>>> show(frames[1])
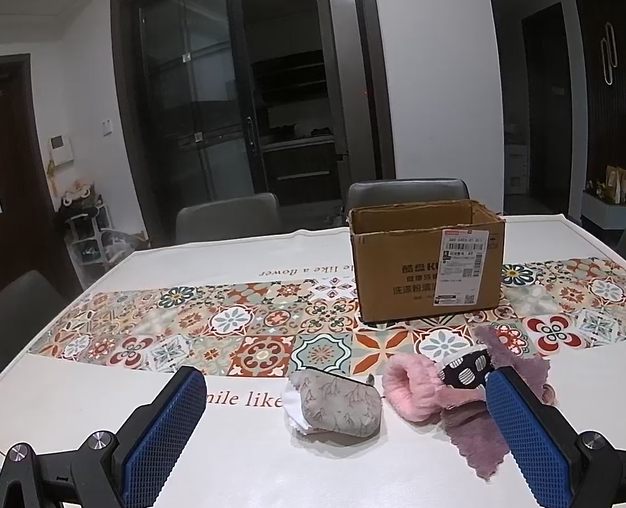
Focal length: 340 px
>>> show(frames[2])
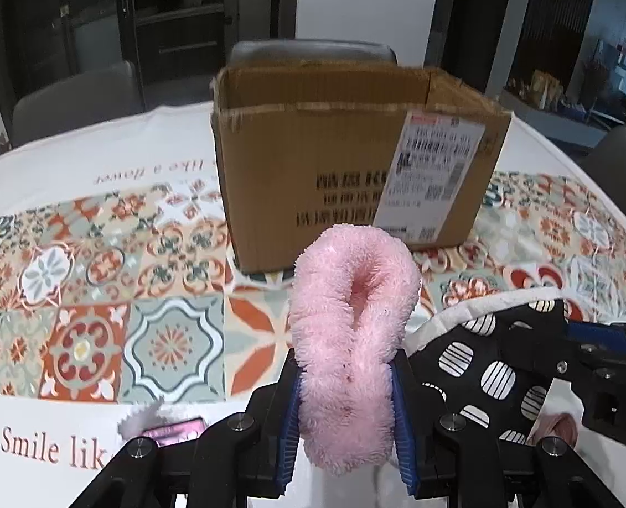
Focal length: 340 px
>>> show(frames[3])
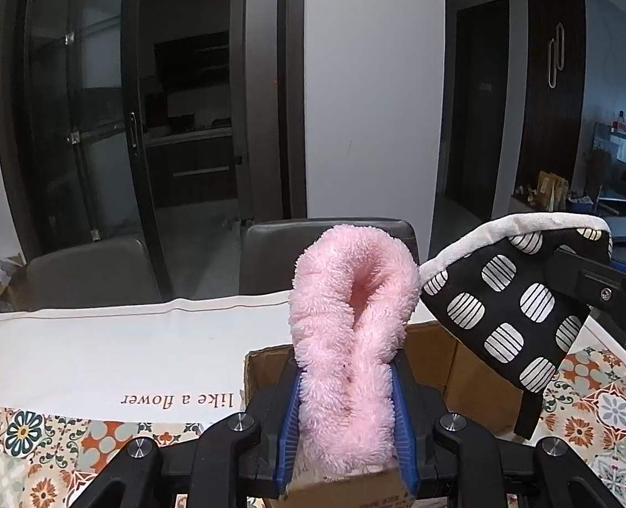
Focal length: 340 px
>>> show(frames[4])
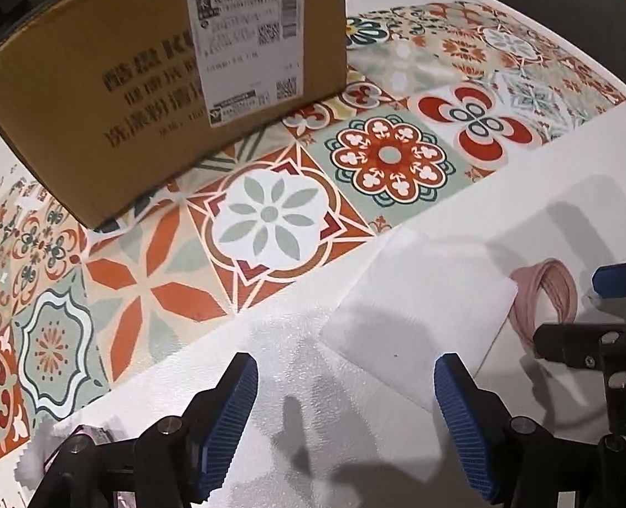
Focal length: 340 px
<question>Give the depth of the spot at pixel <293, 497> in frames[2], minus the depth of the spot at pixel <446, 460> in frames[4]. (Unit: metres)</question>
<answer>0.05</answer>
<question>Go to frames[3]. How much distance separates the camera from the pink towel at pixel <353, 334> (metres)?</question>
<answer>0.11</answer>
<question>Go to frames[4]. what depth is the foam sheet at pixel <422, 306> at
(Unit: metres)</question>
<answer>0.17</answer>
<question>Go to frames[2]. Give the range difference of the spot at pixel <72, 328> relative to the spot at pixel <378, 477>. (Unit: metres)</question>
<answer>0.07</answer>
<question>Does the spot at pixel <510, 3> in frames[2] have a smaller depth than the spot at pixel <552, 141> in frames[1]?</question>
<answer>Yes.</answer>
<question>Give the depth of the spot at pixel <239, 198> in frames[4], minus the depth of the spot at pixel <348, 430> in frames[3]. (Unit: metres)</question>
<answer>0.13</answer>
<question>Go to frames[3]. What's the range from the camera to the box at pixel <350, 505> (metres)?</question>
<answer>0.20</answer>
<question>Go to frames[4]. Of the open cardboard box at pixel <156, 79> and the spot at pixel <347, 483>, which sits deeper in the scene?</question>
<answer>open cardboard box at pixel <156, 79></answer>
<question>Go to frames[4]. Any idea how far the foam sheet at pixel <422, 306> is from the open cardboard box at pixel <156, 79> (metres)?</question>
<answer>0.19</answer>
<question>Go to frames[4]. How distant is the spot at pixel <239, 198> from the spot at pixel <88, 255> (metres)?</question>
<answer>0.12</answer>
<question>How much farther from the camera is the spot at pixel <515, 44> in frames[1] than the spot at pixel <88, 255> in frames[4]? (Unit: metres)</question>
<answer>2.50</answer>
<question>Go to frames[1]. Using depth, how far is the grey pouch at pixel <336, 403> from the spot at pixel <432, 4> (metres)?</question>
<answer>1.73</answer>
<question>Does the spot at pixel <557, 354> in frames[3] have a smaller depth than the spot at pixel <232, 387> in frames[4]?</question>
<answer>No.</answer>
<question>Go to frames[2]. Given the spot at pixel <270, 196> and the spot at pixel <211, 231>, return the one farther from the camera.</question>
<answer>spot at pixel <211, 231></answer>
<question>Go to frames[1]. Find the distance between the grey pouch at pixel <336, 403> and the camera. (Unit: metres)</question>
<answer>0.34</answer>
